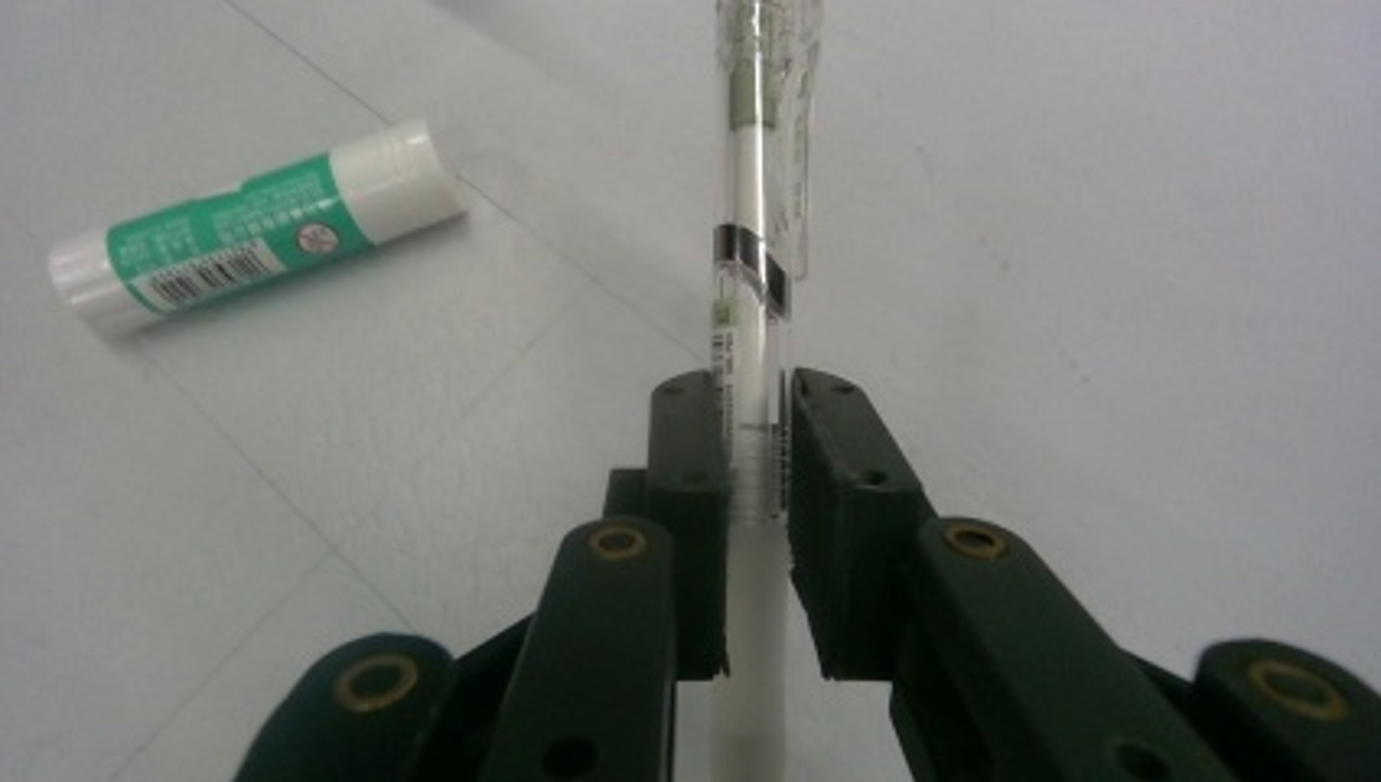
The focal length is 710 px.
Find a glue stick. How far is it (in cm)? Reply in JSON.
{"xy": [252, 229], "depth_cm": 17.2}
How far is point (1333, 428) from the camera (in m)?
0.170
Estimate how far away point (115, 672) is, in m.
0.162
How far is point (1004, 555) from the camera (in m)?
0.067
